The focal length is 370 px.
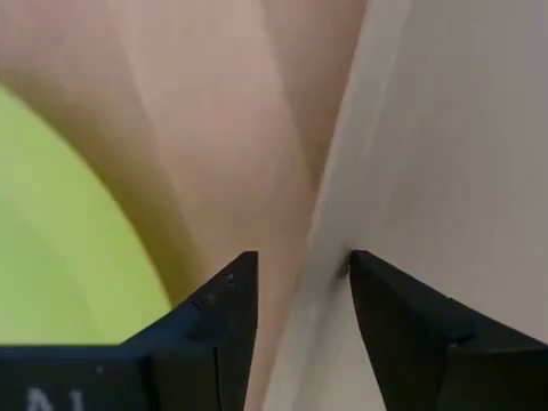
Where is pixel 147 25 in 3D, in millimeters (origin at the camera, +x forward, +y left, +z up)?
(107, 37, 52)

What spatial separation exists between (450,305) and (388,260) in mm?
41

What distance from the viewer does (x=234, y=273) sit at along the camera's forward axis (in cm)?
8.9

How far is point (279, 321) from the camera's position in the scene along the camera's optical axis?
0.122 m

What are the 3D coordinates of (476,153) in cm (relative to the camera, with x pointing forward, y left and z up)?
(10.3, -5.6, 1.4)

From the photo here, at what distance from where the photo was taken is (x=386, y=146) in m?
0.105

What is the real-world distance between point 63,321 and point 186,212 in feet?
0.200

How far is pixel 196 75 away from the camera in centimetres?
10.9

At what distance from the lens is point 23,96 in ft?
0.384

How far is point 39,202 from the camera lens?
111 mm

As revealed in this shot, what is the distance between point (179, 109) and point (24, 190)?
5.3 cm

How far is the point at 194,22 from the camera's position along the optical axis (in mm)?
106

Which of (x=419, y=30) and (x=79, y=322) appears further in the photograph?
(x=79, y=322)

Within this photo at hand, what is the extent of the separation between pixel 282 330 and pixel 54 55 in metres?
0.111

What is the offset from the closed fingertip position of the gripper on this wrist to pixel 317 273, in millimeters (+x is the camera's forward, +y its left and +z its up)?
(5, -4, -1)

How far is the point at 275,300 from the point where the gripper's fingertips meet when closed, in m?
0.018

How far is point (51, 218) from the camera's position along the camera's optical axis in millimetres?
112

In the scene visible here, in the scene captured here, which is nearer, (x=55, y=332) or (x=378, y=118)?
(x=378, y=118)

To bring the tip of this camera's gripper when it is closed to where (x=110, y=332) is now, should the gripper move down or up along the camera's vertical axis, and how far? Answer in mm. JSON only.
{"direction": "down", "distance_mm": 22}

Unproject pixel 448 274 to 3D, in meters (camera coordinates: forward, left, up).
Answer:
(0.111, -0.053, -0.021)

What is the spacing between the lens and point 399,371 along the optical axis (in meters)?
0.076

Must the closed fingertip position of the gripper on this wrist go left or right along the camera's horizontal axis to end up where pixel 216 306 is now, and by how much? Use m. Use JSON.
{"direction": "left", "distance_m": 0.021}

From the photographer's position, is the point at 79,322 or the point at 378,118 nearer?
the point at 378,118

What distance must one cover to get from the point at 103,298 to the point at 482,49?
131mm

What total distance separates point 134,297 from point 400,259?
0.081 m
